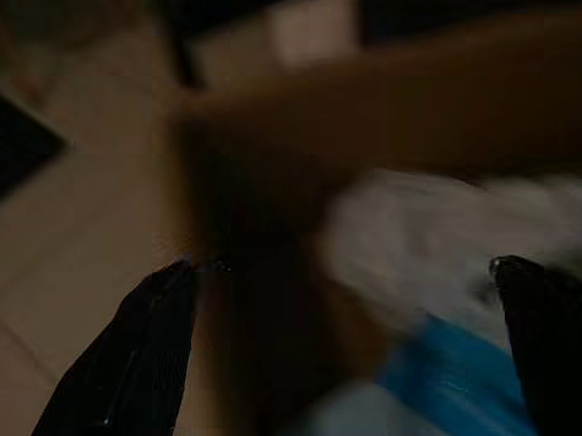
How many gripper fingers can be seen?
two

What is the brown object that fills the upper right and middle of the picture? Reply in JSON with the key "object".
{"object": "open box"}

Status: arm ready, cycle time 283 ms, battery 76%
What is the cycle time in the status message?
283 ms

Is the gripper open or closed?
open

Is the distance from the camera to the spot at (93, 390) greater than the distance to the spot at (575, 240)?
no

